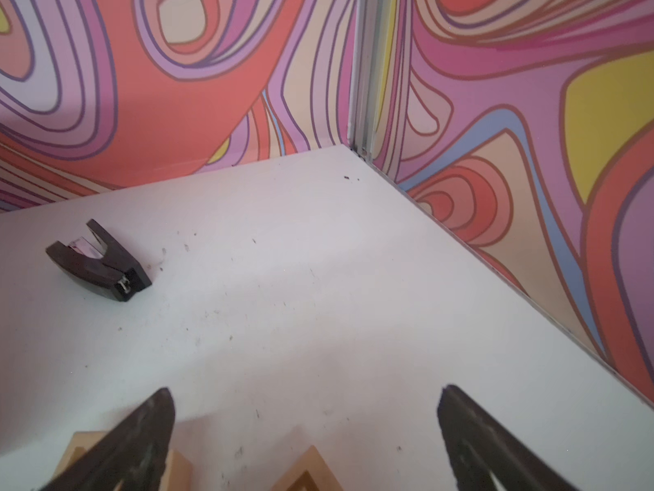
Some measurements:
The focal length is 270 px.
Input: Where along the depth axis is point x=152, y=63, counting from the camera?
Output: 34.9 cm
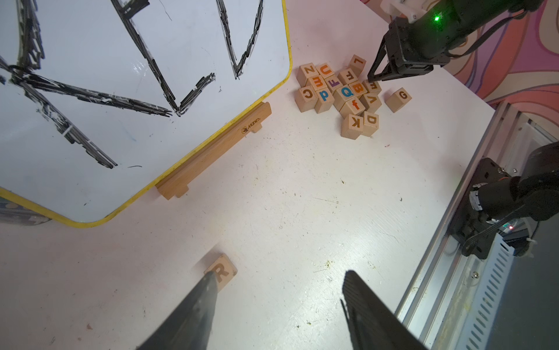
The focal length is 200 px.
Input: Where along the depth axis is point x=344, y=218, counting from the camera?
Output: 32.3 cm
